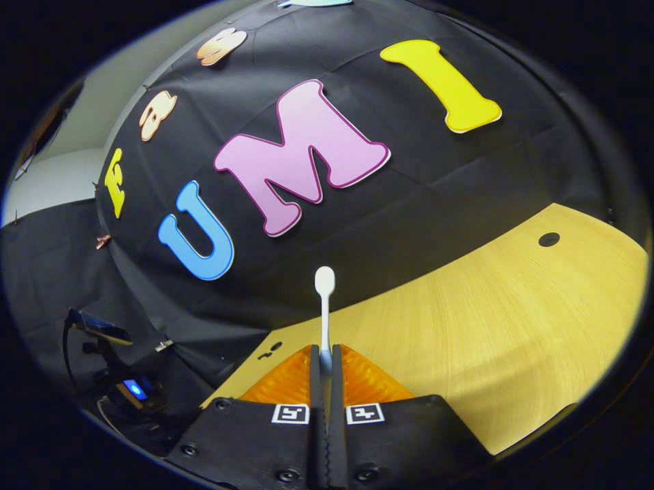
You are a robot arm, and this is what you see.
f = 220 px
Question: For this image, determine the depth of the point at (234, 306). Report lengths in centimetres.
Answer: 70.4 centimetres

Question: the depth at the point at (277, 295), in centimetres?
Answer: 63.7 centimetres

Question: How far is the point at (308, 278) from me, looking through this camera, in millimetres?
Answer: 579 millimetres

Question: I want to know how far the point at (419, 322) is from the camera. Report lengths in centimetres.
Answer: 36.9 centimetres

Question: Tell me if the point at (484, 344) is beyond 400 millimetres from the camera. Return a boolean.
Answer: False

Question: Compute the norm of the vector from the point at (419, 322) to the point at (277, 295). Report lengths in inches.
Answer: 16.6 inches

